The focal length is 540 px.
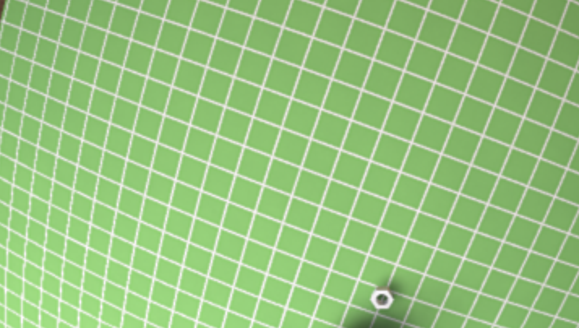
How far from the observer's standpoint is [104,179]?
46.1 centimetres

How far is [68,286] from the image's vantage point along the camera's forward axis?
1.635 feet

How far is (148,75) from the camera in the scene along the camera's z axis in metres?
0.431

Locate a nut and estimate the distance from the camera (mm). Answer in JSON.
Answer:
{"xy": [381, 302], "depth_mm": 426}

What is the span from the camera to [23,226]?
49.6 centimetres
